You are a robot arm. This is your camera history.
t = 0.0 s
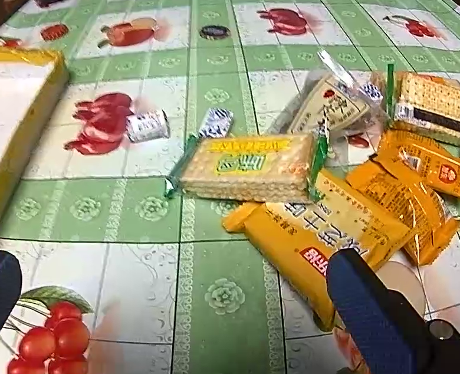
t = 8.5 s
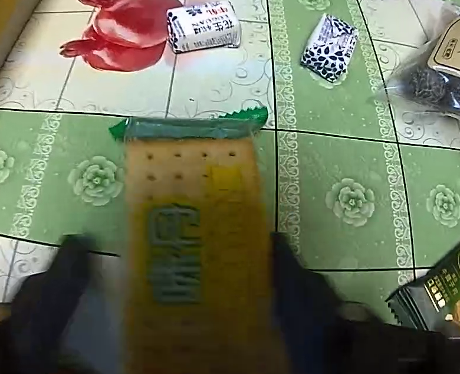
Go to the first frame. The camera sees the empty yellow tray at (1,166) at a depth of 8.8 inches.
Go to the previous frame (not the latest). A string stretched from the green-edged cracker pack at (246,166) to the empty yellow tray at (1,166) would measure 6.8 inches.
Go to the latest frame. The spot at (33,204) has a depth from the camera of 4.9 inches.
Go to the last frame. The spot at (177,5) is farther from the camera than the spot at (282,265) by 2.7 inches.
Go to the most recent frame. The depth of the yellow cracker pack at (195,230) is 4.6 inches.
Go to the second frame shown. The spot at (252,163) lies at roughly 5.1 inches from the camera.
